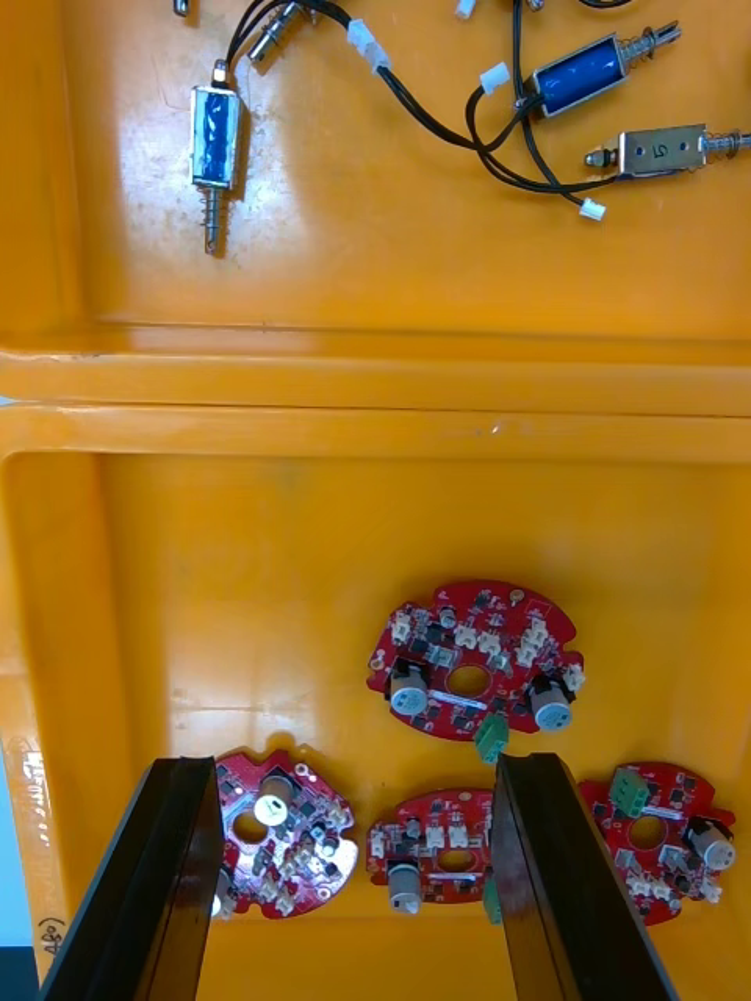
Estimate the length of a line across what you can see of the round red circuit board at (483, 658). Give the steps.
Actual size ≈ 8.5 cm
Opposite edges: (371, 673), (564, 649)
Size in the image = sqrt((564 - 371)^2 + (673 - 649)^2) = 194 px
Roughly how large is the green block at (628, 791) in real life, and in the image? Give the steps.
Actual size ≈ 1.8 cm
Opposite edges: (620, 809), (637, 775)
Size in the image = sqrt((637 - 620)^2 + (809 - 775)^2) = 38 px
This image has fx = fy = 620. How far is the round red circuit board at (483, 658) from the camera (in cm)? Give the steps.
Depth = focal length * actual size / size in the image = 620 * 8.5 / 194 = 27.2 cm
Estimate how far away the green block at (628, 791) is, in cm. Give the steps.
Depth = focal length * actual size / size in the image = 620 * 1.8 / 38 = 29.4 cm
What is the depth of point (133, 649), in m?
0.276
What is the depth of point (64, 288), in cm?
21.9
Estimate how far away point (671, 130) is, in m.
0.210
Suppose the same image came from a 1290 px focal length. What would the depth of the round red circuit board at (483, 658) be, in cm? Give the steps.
Depth = focal length * actual size / size in the image = 1290 * 8.5 / 194 = 56.5 cm
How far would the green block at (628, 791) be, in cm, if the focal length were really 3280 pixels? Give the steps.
Depth = focal length * actual size / size in the image = 3280 * 1.8 / 38 = 155.4 cm
